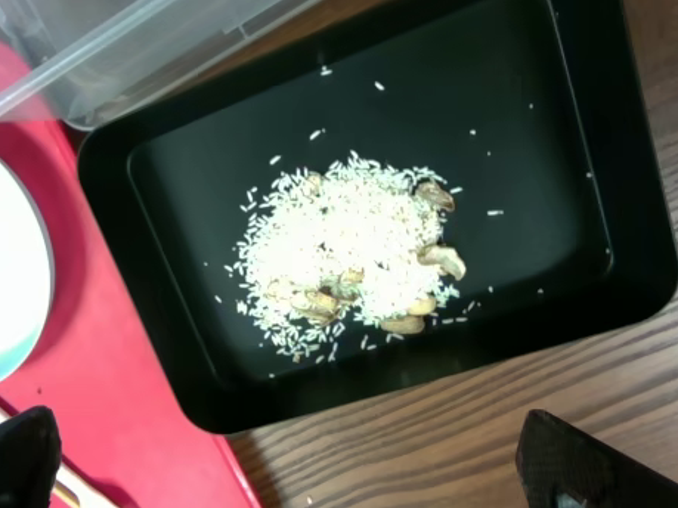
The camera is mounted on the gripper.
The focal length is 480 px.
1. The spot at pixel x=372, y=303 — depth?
Maybe 289 millimetres.
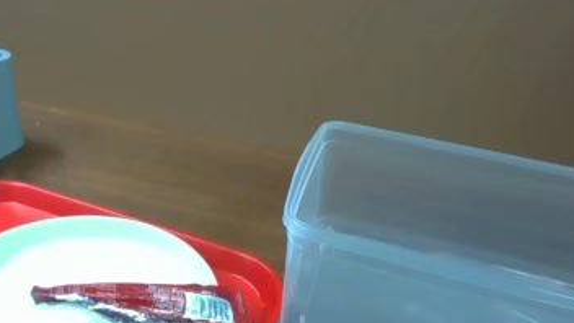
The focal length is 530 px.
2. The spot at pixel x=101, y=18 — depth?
Maybe 610 millimetres.
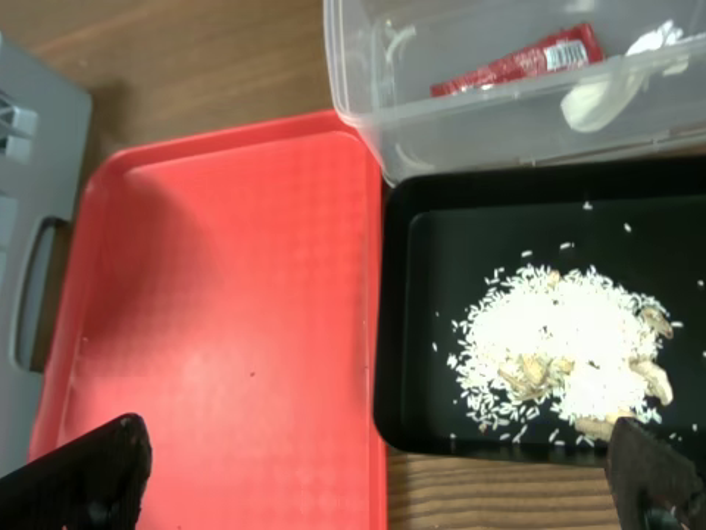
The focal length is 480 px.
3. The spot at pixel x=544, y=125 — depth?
Maybe 313 millimetres.
